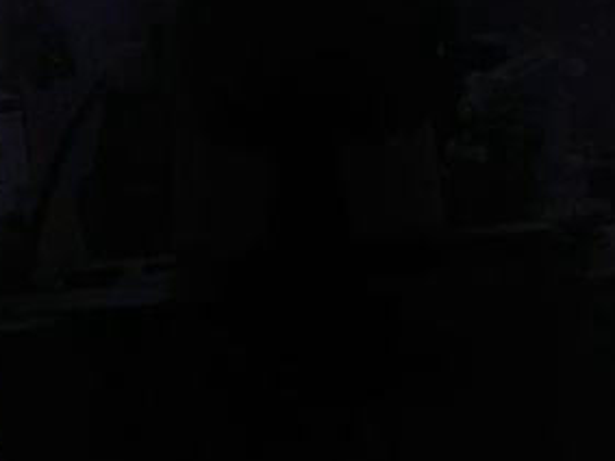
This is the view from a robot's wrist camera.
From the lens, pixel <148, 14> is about 4.9 centimeters away.
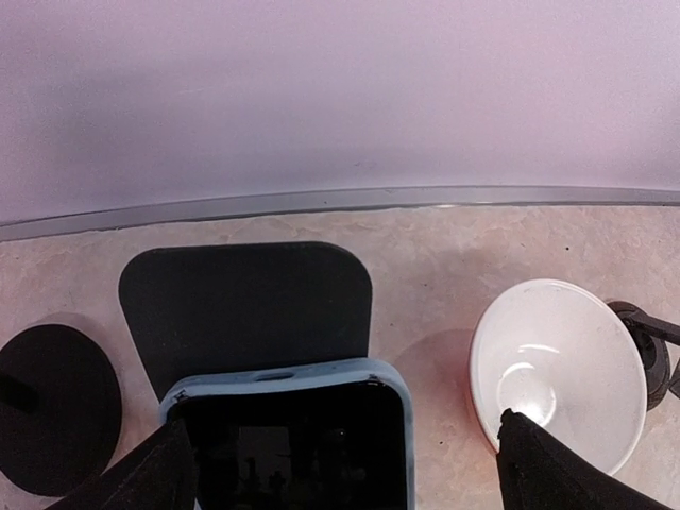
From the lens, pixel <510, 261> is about 26.8 centimeters away.
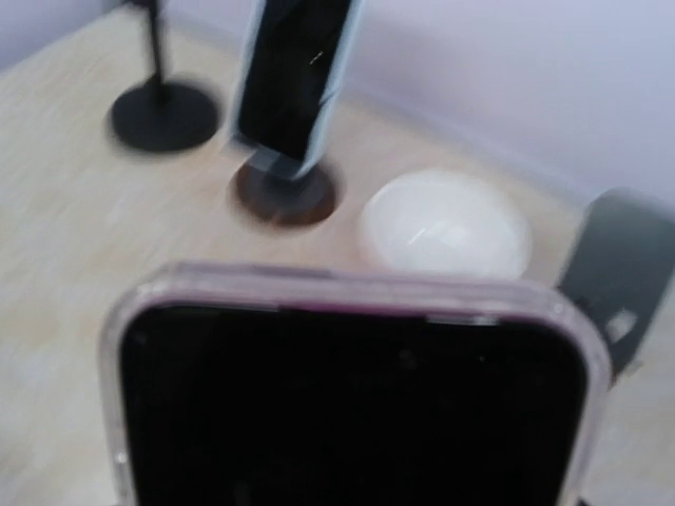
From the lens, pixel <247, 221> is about 43.3 centimeters away.
